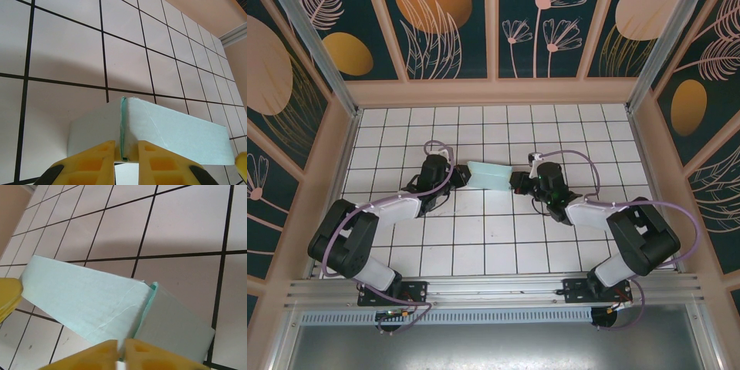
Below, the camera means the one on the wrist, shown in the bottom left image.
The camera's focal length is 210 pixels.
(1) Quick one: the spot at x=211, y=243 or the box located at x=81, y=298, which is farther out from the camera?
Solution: the spot at x=211, y=243
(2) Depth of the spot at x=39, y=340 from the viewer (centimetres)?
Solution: about 31.1 centimetres
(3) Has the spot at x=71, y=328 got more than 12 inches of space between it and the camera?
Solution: no
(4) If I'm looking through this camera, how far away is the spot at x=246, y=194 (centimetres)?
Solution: about 20.5 centimetres
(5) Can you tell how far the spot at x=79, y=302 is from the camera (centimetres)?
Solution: about 12.9 centimetres
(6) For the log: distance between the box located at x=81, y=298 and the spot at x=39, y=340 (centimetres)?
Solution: about 22.4 centimetres
